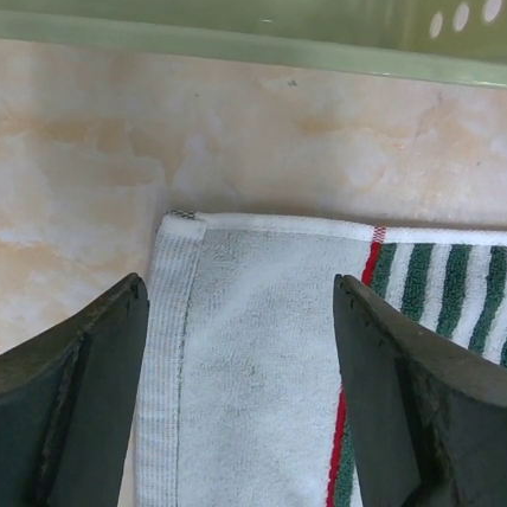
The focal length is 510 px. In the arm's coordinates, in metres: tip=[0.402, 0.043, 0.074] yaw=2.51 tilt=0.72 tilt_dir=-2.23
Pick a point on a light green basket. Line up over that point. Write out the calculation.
Light green basket: pixel (376, 6)
Spot straight below the gripper: (236, 249)
Error right in the picture: about 0.051 m
Error up in the picture: about 0.091 m
Picture right, in the arm's axes = (cos(yaw), sin(yaw)) = (cos(2.51), sin(2.51)) = (-0.807, 0.590)
Picture up, in the arm's axes = (-sin(yaw), cos(yaw)) = (-0.590, -0.807)
Move = error right * picture right + error up * picture up = 0.051 * (-0.807, 0.590) + 0.091 * (-0.590, -0.807) = (-0.095, -0.043) m
Goal = tip + move = (0.402, 0.043) + (-0.095, -0.043) = (0.307, 0.000) m
Length of the move = sqrt((-0.095)^2 + (-0.043)^2) = 0.104 m
Lined up to begin with (within 0.02 m)? 0.104 >= 0.02, so no
